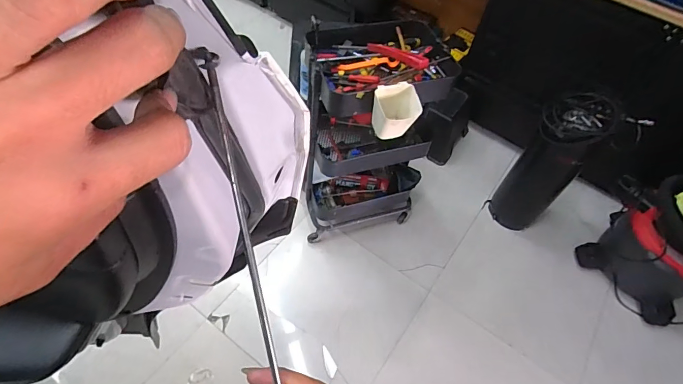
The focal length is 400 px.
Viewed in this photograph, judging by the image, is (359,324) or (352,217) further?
(352,217)

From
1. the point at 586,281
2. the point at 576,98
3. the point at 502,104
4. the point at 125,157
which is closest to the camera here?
the point at 125,157

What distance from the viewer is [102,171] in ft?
0.399

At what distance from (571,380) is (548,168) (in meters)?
0.768

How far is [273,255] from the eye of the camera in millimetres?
1646

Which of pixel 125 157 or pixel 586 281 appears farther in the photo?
pixel 586 281

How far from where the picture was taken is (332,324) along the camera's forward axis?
151.3 cm

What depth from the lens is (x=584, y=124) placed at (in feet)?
4.529

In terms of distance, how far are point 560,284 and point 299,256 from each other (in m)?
1.090

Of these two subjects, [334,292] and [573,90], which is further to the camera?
[573,90]

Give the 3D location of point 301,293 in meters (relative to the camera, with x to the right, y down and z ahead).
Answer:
(-0.161, 0.405, 1.589)

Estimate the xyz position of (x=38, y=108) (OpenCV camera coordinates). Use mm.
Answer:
(-80, -22, 105)

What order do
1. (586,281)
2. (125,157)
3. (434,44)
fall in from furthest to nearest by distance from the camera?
(586,281) > (434,44) > (125,157)

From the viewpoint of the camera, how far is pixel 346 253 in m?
1.640

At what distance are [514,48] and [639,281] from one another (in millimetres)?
1122

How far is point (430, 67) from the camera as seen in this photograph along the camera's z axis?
1266 mm

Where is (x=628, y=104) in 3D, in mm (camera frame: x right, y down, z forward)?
(1142, -346, 1587)

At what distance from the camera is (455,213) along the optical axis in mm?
1876

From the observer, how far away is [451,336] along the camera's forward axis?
1500 millimetres

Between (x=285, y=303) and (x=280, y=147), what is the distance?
4.392ft

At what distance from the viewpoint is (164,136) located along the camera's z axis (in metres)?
0.141

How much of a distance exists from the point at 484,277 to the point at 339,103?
3.325 ft

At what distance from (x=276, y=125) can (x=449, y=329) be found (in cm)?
140.9
